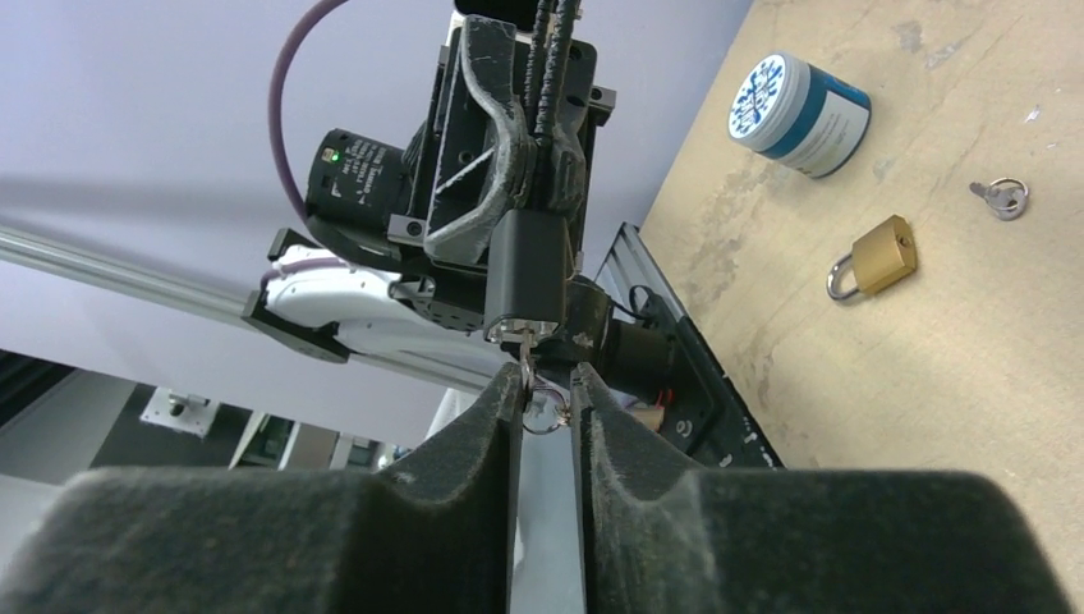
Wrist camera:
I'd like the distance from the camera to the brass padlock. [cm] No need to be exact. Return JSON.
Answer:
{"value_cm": 31}
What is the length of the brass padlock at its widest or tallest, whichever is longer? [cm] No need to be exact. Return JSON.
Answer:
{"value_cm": 6}
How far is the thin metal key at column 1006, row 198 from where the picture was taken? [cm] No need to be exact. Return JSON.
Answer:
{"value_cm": 26}
